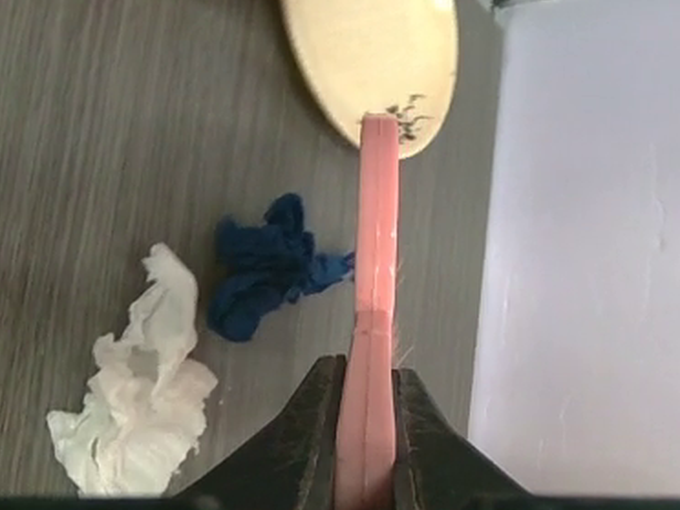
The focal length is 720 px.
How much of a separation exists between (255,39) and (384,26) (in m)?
0.099

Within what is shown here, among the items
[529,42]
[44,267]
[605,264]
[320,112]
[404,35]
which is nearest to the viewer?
[44,267]

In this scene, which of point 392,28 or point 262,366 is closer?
point 262,366

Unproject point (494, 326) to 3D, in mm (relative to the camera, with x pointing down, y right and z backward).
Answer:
(51, 111, -505)

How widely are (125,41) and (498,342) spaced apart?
336 millimetres

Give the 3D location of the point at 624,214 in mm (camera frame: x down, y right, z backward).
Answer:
(-27, 193, -477)

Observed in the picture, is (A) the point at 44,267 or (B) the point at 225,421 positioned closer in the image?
(A) the point at 44,267

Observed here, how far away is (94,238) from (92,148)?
3.0cm

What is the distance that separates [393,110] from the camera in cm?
39.0

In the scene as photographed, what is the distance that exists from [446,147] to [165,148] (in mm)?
222

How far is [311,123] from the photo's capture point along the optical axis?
1.125ft

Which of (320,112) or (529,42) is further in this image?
(529,42)

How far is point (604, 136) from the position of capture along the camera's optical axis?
19.60 inches

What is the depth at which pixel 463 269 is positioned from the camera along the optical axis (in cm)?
46.5

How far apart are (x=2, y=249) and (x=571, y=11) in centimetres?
45.5

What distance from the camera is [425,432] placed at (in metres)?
0.100

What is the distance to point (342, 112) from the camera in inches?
13.59

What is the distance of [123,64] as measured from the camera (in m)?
0.259

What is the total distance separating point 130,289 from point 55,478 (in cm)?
6.8

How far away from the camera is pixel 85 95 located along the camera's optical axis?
24.7 centimetres

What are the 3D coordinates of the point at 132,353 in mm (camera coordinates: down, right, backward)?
(32, -68, -237)

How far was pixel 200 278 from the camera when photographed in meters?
0.285

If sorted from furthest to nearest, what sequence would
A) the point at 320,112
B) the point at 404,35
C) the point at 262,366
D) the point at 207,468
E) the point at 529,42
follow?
the point at 529,42 → the point at 404,35 → the point at 320,112 → the point at 262,366 → the point at 207,468
